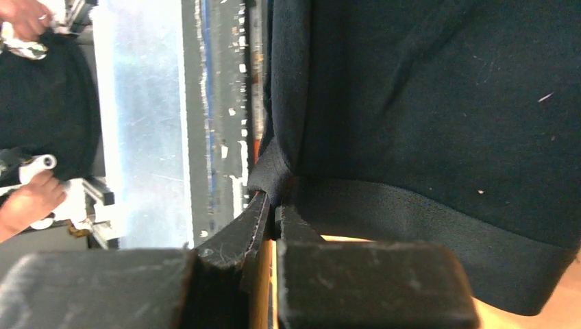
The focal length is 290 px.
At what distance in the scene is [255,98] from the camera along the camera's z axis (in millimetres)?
271

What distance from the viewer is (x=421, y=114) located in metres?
0.149

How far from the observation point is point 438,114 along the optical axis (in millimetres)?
143

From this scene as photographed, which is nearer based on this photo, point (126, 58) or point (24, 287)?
point (24, 287)

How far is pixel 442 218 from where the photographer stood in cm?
14.8

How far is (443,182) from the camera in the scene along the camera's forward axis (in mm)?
145

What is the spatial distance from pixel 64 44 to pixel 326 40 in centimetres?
77.4

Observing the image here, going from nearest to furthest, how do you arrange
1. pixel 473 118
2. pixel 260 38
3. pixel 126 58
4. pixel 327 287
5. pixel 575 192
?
pixel 327 287 < pixel 575 192 < pixel 473 118 < pixel 260 38 < pixel 126 58

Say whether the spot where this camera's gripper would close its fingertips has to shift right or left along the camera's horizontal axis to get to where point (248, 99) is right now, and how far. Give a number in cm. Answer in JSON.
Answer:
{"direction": "left", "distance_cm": 3.0}

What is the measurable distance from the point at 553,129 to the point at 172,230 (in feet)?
1.393

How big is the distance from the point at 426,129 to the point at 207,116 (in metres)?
0.232

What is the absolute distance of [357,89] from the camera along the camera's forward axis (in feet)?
0.537

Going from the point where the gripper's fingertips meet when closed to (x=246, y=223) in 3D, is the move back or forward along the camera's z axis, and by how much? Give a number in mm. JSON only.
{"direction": "back", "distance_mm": 51}

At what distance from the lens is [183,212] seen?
1.277 feet

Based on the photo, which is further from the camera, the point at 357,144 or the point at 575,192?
the point at 357,144

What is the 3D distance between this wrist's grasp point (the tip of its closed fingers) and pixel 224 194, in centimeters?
17.3

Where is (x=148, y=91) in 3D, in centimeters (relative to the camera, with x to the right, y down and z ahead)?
(-21.0, -10.7, 44.1)

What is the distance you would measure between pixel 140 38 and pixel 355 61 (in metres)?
0.404

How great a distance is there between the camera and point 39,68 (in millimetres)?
636

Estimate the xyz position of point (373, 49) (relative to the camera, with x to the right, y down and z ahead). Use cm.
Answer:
(4.6, -6.1, 15.7)

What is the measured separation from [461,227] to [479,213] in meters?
0.012

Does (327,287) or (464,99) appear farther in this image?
(464,99)

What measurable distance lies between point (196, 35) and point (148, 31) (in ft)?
0.494

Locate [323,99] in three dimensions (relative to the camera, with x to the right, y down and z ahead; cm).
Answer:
(2.0, -3.6, 16.6)

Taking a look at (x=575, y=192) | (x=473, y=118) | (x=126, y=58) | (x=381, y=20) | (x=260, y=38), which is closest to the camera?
(x=575, y=192)

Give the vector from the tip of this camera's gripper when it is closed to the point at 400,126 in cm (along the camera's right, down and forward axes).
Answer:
(6.6, -3.7, 0.7)

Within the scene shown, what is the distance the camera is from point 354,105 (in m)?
0.165
